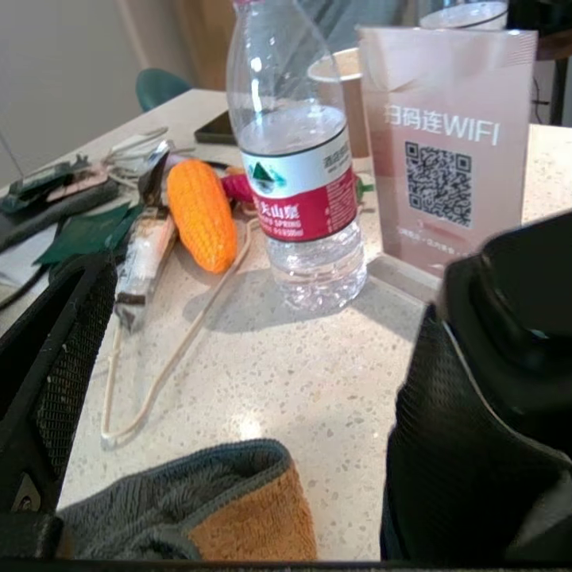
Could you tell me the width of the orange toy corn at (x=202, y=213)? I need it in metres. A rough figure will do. roughly 0.05m
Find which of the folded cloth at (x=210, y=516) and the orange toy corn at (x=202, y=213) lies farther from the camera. The orange toy corn is further.
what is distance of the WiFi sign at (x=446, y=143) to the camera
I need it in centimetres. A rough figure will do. Depth: 27cm.
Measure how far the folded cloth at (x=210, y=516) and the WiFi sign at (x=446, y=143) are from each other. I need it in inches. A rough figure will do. roughly 8in
